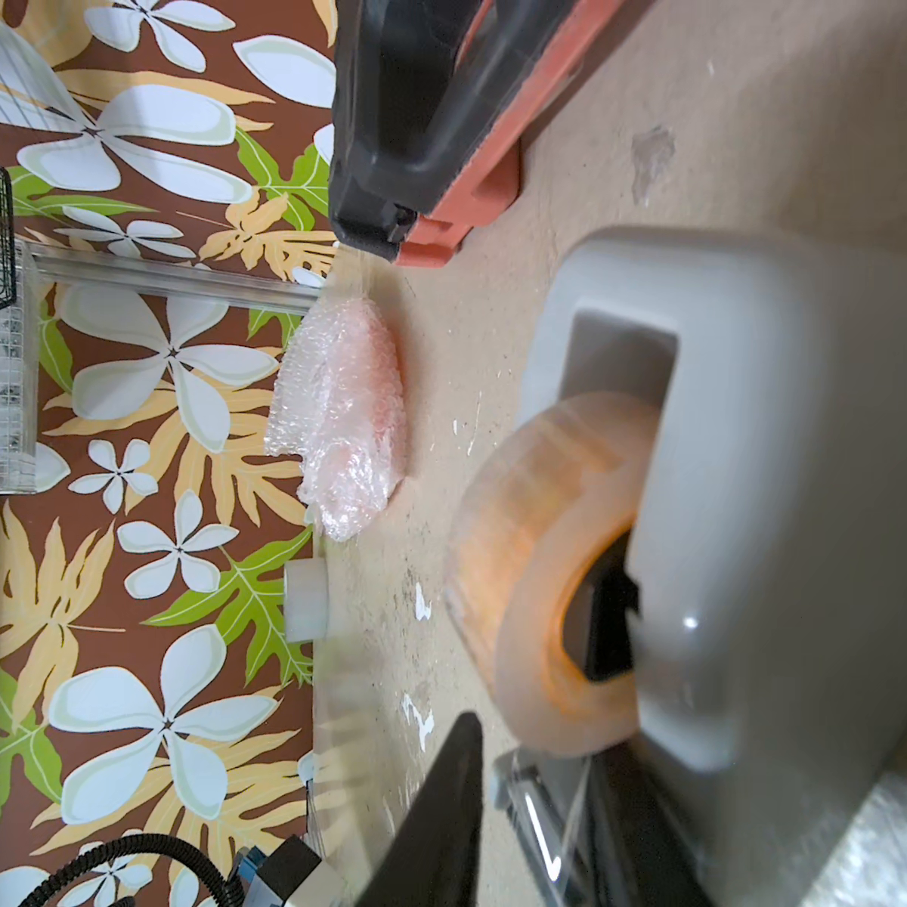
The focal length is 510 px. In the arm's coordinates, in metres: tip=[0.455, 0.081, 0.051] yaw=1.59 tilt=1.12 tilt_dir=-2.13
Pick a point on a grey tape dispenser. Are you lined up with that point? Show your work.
Grey tape dispenser: at (791, 472)
Where the gripper would land if it went straight down: (699, 695)
Error right in the image: about 0.055 m
Error up in the image: about 0.046 m
Image right, in the arm's axes = (cos(yaw), sin(yaw)) = (cos(1.59), sin(1.59)) = (-0.019, 1.000)
Image up, in the arm's axes = (-sin(yaw), cos(yaw)) = (-1.000, -0.019)
Move = error right * image right + error up * image up = 0.055 * (-0.019, 1.000) + 0.046 * (-1.000, -0.019) = (-0.047, 0.054) m
New position = tip + move = (0.455, 0.081) + (-0.047, 0.054) = (0.408, 0.135) m
Length of the move = sqrt((-0.047)^2 + 0.054^2) = 0.072 m
Lined up (within 0.02 m)? 0.072 >= 0.02, so no
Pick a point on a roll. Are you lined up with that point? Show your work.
Roll: at (546, 573)
Where the gripper would land if it went straight down: (699, 695)
Error right in the image: about 0.032 m (measured in the arm's xy plane; from this camera angle, the point appears left of the landing spot)
Error up in the image: about 0.034 m
Image right, in the arm's axes = (cos(yaw), sin(yaw)) = (cos(1.59), sin(1.59)) = (-0.019, 1.000)
Image up, in the arm's axes = (-sin(yaw), cos(yaw)) = (-1.000, -0.019)
Move = error right * image right + error up * image up = 0.032 * (-0.019, 1.000) + 0.034 * (-1.000, -0.019) = (-0.035, 0.031) m
New position = tip + move = (0.455, 0.081) + (-0.035, 0.031) = (0.420, 0.112) m
Length of the move = sqrt((-0.035)^2 + 0.031^2) = 0.047 m
Lined up (within 0.02 m)? 0.047 >= 0.02, so no
